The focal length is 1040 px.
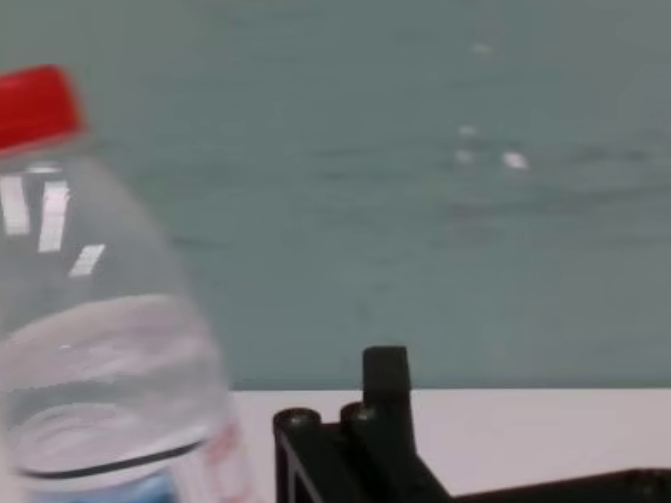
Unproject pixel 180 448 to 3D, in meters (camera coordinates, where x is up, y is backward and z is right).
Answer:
(-0.052, -0.278, -0.041)

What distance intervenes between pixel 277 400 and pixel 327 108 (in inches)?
7.02

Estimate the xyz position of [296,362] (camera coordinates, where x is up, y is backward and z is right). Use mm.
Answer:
(-65, -622, -23)

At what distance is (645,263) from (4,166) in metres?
0.336

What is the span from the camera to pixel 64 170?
27.7 centimetres

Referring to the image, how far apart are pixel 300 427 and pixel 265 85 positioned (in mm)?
434

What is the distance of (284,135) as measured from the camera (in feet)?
1.874

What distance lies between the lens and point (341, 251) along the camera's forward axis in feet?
1.909

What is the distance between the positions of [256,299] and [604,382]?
0.205m

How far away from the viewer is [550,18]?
487 millimetres

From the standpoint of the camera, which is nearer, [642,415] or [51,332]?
[51,332]

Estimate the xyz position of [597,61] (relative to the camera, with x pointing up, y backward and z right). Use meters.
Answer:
(0.089, -0.484, 0.122)

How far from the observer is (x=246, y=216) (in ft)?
1.973

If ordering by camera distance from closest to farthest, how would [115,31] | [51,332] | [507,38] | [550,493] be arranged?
[550,493] → [51,332] → [507,38] → [115,31]

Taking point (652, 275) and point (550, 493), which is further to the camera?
point (652, 275)

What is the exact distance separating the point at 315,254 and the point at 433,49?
0.458 feet

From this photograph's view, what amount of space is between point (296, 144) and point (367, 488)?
443 mm

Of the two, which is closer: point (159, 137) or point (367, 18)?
point (367, 18)

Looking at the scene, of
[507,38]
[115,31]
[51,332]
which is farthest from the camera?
[115,31]

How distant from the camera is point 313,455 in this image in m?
0.140

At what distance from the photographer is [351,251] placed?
0.579 m

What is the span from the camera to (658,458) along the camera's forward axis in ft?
1.514

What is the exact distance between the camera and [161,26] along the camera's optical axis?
22.84 inches
